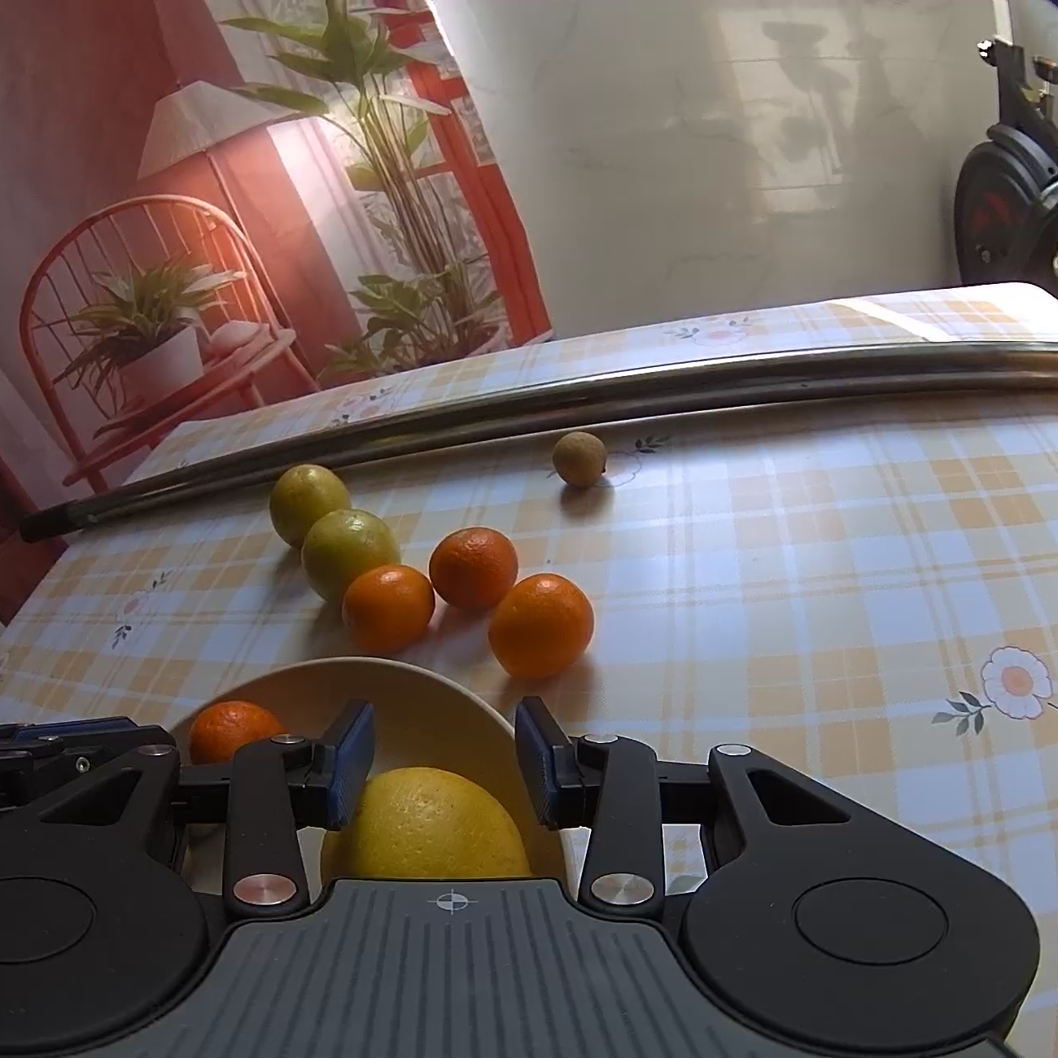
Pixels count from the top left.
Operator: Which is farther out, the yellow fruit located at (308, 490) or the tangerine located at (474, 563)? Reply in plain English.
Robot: Between the tangerine located at (474, 563) and the yellow fruit located at (308, 490), the one that lies farther from the camera is the yellow fruit.
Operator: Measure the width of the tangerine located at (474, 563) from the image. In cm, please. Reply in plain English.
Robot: The real width of the tangerine located at (474, 563) is roughly 3.7 cm.
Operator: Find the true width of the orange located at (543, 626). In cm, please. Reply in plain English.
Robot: From the image, the width of the orange located at (543, 626) is estimated at 3.9 cm.
